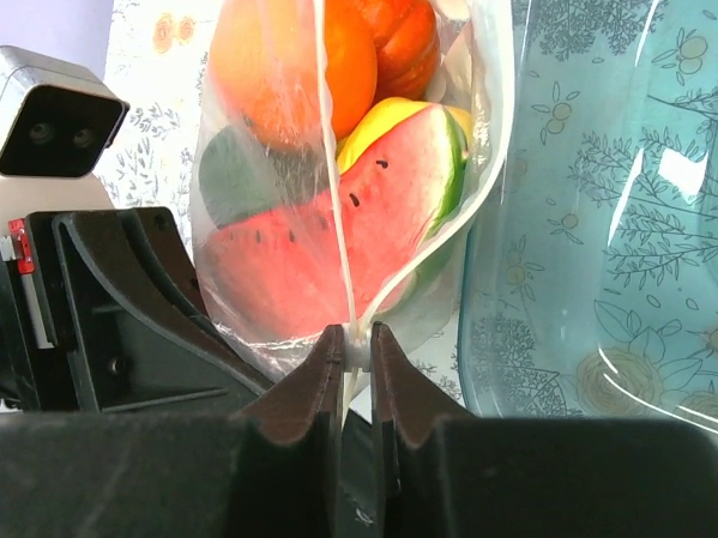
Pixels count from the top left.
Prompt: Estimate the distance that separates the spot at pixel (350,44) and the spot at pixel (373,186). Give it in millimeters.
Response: Looks like 64 mm.

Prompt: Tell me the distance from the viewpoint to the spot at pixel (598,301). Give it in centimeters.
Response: Depth: 24.2 cm.

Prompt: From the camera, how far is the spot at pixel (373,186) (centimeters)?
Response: 18.9 cm, roughly.

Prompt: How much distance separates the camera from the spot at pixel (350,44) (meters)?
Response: It's 0.201 m away.

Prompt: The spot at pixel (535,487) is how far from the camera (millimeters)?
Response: The depth is 31 mm.

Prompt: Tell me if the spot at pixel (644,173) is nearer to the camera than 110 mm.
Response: no

